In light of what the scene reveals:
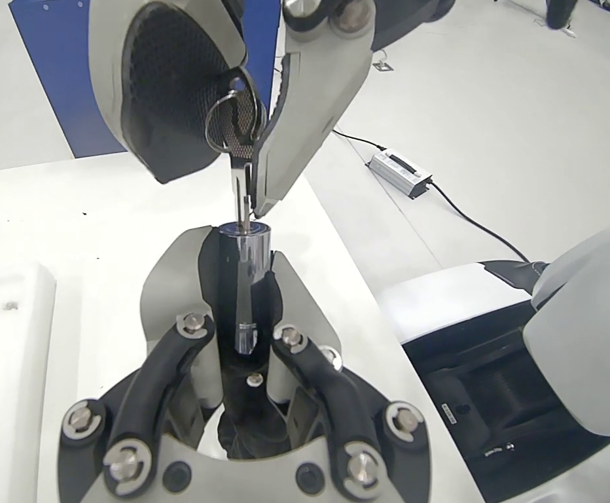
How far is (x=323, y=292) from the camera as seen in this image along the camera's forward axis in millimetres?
416

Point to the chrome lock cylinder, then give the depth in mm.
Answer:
[247, 273], 107 mm

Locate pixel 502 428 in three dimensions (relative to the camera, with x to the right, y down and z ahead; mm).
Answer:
(396, 355, 671)

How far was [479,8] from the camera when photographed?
3.854 meters

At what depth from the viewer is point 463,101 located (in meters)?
2.286

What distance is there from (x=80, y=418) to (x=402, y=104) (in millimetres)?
2375

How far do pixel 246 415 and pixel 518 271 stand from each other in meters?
0.931

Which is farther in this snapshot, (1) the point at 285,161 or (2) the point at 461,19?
(2) the point at 461,19

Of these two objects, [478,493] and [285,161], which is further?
[478,493]

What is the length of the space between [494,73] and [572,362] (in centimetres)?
301.2

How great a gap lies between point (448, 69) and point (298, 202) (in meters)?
2.698

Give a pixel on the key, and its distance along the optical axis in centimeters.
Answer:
(239, 168), 10.4 centimeters

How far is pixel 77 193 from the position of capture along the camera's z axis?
440mm

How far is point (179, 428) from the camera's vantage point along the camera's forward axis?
0.071 m

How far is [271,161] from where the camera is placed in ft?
0.301

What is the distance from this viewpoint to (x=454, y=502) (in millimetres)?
302

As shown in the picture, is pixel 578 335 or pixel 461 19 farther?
pixel 461 19

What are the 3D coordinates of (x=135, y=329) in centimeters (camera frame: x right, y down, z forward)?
(-19.6, 9.1, 33.4)

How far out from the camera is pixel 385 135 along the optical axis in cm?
186.0
